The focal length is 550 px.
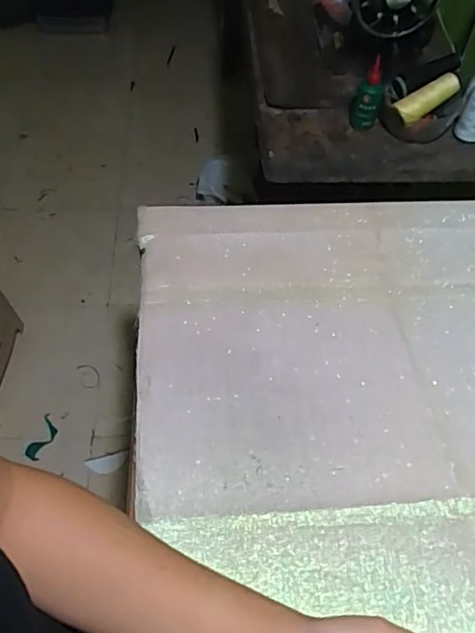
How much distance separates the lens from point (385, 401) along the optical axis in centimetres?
63.3

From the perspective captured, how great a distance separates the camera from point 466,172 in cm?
88.0

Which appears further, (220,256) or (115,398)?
(115,398)

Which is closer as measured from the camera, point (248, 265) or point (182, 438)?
point (182, 438)

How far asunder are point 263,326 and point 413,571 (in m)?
0.302

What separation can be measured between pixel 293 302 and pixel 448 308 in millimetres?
197

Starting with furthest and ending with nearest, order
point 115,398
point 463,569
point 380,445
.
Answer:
point 115,398 → point 380,445 → point 463,569

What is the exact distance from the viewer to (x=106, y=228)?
1834 mm

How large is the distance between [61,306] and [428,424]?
1276mm

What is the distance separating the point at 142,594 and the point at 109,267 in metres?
1.489

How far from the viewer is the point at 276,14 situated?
1.105 m

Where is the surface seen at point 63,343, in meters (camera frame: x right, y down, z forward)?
(-0.496, 0.077, 1.574)

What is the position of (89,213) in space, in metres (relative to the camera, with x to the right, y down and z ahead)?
(-0.499, -0.349, 1.838)

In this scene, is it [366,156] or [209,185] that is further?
[209,185]

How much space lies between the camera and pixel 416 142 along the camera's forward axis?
3.044 ft

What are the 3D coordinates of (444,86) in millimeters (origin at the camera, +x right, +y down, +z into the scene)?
(332, -371, 886)

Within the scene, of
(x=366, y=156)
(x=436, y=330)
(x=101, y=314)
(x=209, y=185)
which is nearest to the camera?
(x=436, y=330)

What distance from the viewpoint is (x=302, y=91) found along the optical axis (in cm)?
104.1

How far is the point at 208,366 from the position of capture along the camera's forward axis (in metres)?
0.649

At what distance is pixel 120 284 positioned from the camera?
1.698m

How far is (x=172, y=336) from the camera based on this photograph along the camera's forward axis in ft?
2.188

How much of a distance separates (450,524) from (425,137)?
63.5 centimetres

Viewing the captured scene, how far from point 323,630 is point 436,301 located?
481 millimetres
